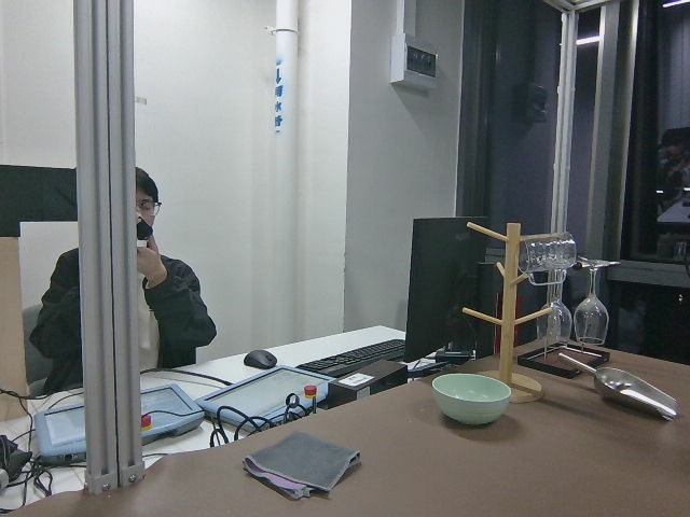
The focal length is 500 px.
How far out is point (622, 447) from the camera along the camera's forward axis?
2.562ft

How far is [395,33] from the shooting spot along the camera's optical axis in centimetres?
263.3

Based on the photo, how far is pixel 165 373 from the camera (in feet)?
4.46

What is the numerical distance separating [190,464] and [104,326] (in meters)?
0.24

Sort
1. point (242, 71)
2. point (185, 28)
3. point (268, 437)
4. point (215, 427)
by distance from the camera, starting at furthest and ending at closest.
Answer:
1. point (242, 71)
2. point (185, 28)
3. point (215, 427)
4. point (268, 437)

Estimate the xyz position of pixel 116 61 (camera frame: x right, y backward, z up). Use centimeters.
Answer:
(-27.5, -60.3, 24.1)

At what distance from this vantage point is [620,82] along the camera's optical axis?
251.5 centimetres

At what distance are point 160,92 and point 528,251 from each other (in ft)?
6.96

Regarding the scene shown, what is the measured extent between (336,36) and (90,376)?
7.464 ft

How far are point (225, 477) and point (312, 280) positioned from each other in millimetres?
2072

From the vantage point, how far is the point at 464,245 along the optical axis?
50.60 inches

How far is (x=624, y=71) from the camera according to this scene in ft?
8.19

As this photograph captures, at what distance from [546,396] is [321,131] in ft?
6.37

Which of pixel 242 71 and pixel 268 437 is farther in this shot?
pixel 242 71

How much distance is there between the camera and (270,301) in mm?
2860

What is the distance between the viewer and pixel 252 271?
2930mm

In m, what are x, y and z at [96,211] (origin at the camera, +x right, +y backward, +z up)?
(-0.299, -0.602, 0.060)

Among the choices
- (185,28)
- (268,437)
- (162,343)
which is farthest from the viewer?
(185,28)

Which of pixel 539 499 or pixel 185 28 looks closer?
pixel 539 499

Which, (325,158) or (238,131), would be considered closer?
(325,158)

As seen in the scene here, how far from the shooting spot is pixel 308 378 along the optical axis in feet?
4.23

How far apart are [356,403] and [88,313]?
1.689ft

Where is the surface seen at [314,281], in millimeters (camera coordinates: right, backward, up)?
(-170, -2727, -110)
